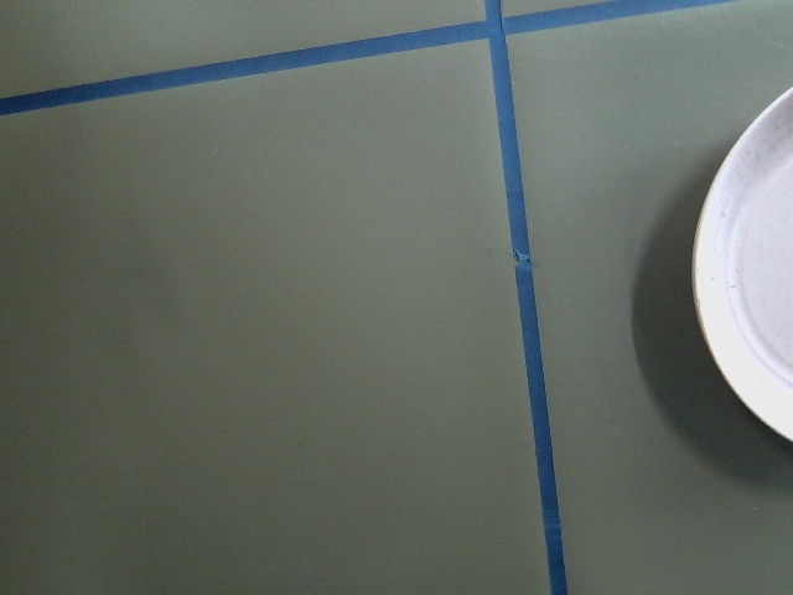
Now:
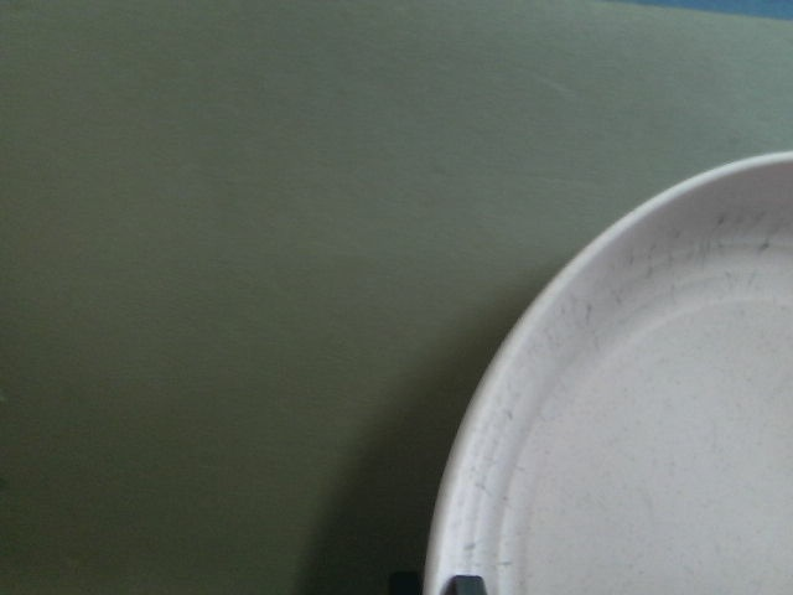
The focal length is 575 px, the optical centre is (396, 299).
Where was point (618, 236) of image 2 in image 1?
out of view
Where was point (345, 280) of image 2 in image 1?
[684, 161]
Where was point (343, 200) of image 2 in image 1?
[680, 122]
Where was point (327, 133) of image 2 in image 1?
[669, 91]
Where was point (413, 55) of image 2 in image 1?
[709, 43]
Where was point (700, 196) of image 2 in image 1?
out of view
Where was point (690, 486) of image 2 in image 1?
out of view
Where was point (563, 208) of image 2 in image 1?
out of view
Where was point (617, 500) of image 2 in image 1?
out of view
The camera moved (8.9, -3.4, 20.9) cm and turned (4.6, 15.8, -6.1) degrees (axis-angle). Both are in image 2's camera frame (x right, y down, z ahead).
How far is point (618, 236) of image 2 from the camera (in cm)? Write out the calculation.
Match in image 1: out of view, so can't triangulate
Depth ≈ 15.6 cm
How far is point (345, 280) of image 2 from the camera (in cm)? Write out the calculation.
Match in image 1: (684, 161)
Lens distortion: small
Corrected for the turn = (684, 161) rotated by (-4.6, -15.8, 6.1) degrees = (512, 240)
Parallax in x = 512 - 345 = 167 px
Pixels from centre = 512 - 396 = 116 px
Depth = (focal length × move right - pixels from centre × move ahead) / parallax = (575 × 8.9 - 116 × 20.9) / 167 = (5117.5 - 2424.4) / 167 = 2693.1 / 167 = 16.1 cm
